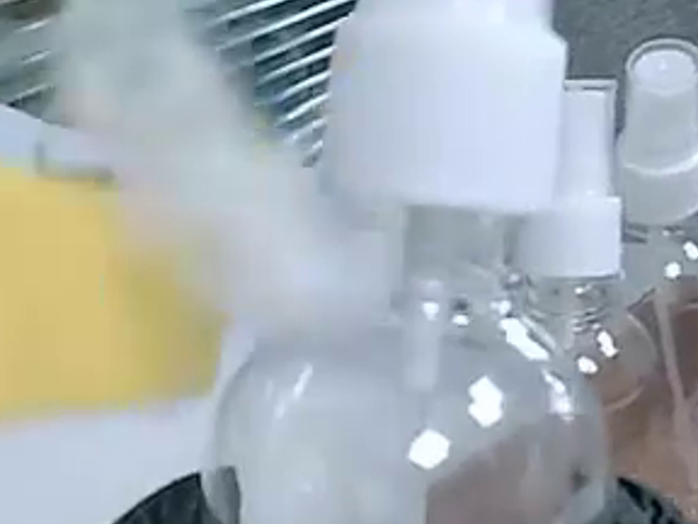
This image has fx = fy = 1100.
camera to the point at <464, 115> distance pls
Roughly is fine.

98 millimeters

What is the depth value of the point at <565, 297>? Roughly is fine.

246 millimeters

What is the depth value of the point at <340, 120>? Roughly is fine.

102 millimeters

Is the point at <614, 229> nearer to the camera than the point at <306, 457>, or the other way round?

the point at <306, 457>

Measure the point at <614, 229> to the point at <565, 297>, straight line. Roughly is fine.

19 millimeters

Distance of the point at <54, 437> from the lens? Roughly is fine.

436 millimeters

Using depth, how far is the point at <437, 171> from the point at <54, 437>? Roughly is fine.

368 millimeters

